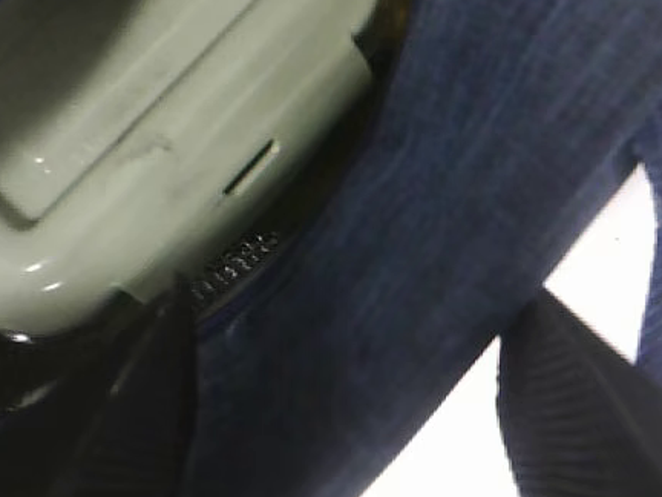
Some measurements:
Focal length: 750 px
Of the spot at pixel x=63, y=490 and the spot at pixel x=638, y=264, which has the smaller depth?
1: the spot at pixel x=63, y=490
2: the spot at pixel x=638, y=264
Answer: 1
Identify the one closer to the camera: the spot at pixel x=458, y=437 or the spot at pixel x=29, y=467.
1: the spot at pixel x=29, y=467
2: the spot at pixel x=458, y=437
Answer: 1
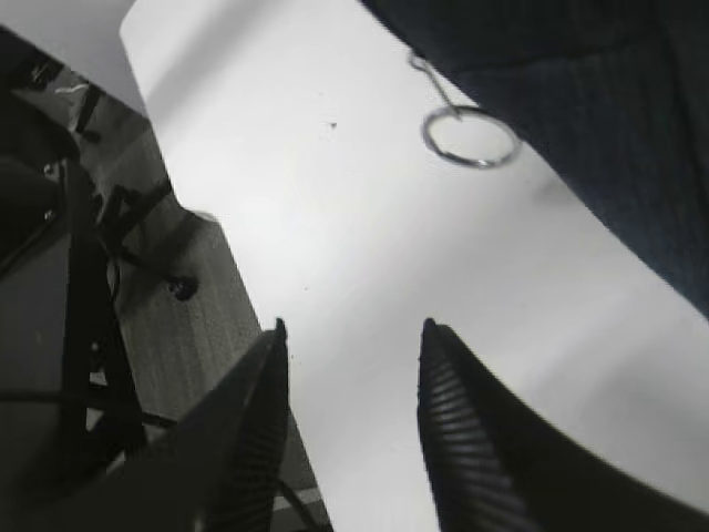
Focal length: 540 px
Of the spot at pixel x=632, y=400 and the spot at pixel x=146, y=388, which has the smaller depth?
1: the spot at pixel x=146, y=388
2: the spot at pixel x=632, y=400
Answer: 2
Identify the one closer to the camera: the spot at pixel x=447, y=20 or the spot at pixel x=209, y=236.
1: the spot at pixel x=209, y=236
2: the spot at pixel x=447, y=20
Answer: 2
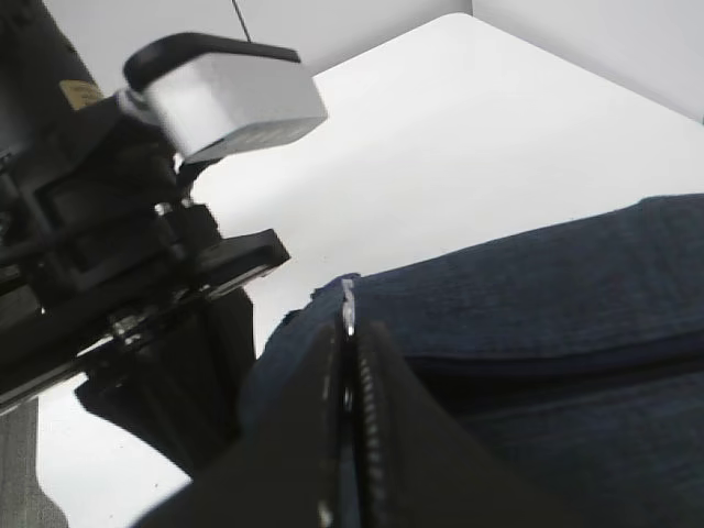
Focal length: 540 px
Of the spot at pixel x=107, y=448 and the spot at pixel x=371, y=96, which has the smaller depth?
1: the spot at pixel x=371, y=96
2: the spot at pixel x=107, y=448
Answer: 2
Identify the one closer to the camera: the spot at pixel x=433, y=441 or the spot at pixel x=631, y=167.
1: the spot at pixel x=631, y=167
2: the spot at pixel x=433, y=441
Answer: 2
